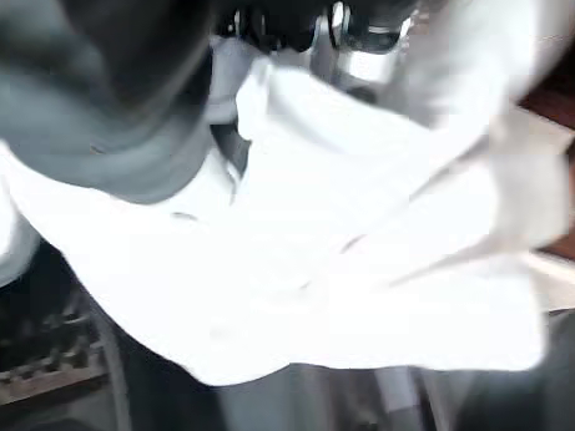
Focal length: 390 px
Prompt: Of the two, the point at (156, 95) and the point at (520, 355), which is closest to the camera?
Response: the point at (156, 95)

Prompt: For this image, is the camera closer to the point at (40, 140) or not, when compared with the point at (534, 179)?
Response: yes

Prompt: What's the camera's distance to the point at (560, 42)? Round it.
Response: approximately 0.12 metres

Prompt: What's the camera depth reading for the point at (303, 108)? Round it.
Response: approximately 0.09 metres

Prompt: Can you tell how far the point at (334, 10) is from the camera? Round it.
Response: approximately 0.09 metres

Prompt: need distance the point at (560, 42) to the point at (520, 355)
Round it.
Response: approximately 0.08 metres

